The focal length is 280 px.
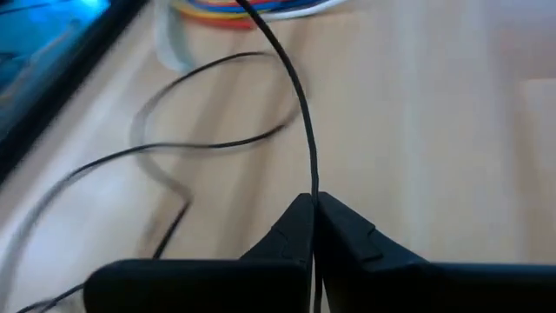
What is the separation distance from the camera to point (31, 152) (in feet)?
0.686

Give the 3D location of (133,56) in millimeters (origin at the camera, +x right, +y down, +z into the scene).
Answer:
(-133, -92, 252)

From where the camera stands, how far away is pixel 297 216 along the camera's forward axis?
80 millimetres

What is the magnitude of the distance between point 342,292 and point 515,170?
0.097 m

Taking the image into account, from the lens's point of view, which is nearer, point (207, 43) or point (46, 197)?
point (46, 197)

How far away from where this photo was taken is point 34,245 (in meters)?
0.158

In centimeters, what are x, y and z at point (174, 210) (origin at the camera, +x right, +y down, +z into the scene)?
(-5.6, 2.7, 14.7)

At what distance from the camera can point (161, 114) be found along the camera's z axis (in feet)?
0.639

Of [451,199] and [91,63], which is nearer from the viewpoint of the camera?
[451,199]

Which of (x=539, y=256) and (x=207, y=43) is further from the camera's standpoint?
(x=207, y=43)

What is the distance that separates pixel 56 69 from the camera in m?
0.243

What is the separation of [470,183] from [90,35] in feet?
1.076

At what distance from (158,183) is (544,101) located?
0.197 meters

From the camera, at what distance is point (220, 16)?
23.7 centimetres

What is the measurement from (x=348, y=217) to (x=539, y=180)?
88 mm

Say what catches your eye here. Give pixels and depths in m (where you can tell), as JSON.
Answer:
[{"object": "table", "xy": [435, 130], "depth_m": 0.133}, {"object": "cords", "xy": [299, 96]}]

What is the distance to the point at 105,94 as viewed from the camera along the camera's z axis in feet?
0.750

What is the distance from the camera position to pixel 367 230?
0.232ft
